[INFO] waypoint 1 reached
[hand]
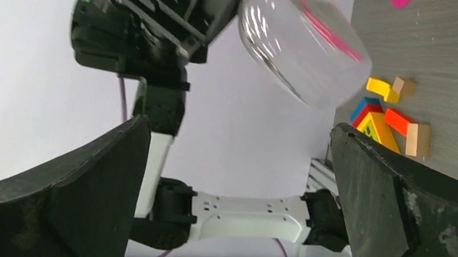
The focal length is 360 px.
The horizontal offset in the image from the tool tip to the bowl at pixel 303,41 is 4 cm to the right.
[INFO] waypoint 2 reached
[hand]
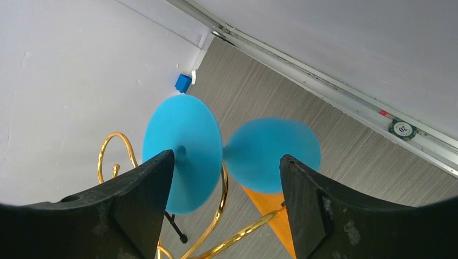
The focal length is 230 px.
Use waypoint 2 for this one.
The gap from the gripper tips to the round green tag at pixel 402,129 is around 38 cm.
